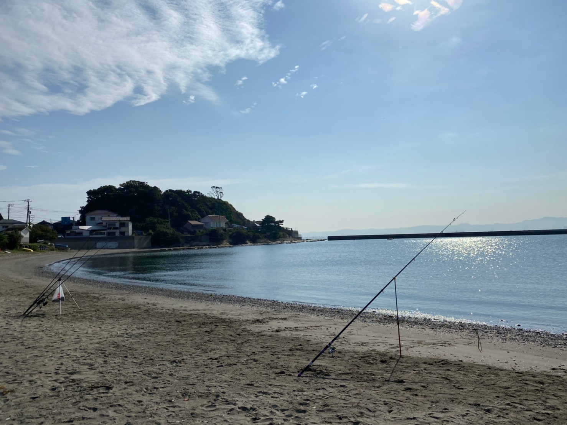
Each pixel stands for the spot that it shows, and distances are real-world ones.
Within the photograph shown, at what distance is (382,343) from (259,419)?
16.5 feet

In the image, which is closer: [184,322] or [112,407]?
[112,407]

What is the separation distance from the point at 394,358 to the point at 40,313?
33.9ft

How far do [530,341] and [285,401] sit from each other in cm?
795

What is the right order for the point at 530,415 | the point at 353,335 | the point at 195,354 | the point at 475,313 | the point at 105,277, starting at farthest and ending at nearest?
1. the point at 105,277
2. the point at 475,313
3. the point at 353,335
4. the point at 195,354
5. the point at 530,415

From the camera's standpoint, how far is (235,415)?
468 centimetres

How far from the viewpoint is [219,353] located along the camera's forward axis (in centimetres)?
752

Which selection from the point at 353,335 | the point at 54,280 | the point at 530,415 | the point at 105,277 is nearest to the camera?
the point at 530,415

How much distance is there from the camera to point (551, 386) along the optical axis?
5914 mm

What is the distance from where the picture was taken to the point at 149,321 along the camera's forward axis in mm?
10922

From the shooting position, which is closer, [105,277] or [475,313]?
[475,313]

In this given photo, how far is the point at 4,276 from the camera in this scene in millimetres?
25016

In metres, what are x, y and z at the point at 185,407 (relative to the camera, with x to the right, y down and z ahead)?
(-1.25, 2.48, 4.90)

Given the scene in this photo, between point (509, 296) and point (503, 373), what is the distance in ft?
47.6

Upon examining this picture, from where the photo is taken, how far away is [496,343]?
9656mm

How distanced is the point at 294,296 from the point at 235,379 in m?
14.8

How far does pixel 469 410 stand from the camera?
4.90m

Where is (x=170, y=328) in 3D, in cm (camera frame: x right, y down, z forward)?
(-292, 300, 994)

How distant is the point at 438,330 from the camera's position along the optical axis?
11.4m

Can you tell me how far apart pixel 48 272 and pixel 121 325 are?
24956mm

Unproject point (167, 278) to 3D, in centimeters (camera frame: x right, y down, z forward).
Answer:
(-902, 514, 2992)

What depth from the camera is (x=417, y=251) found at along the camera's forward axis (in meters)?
70.1

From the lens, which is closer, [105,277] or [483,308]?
[483,308]
